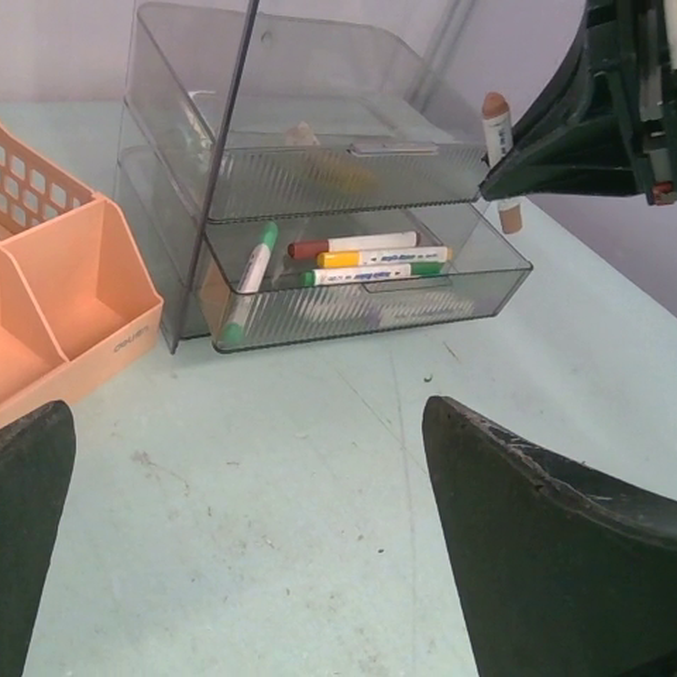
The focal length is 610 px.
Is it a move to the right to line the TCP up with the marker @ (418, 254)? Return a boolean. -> true
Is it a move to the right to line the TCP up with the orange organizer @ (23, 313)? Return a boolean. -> false
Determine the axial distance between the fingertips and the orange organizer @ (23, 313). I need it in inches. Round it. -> Roughly 6in.
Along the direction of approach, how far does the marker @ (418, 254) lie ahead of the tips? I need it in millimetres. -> Around 270mm forward.
